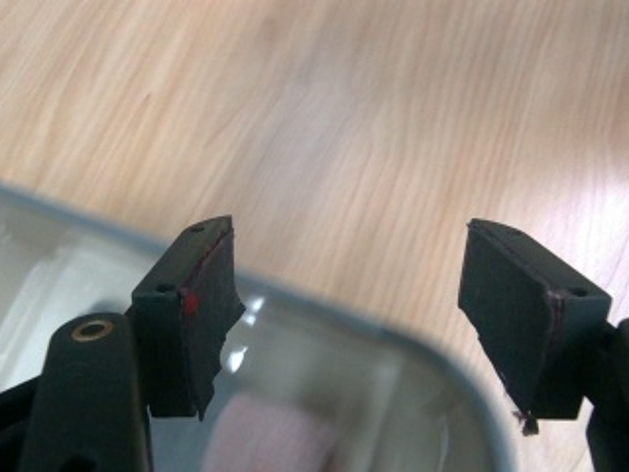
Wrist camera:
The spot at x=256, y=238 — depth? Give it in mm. 240 millimetres.
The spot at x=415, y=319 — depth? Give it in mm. 211 millimetres.
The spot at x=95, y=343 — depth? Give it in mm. 65 millimetres.
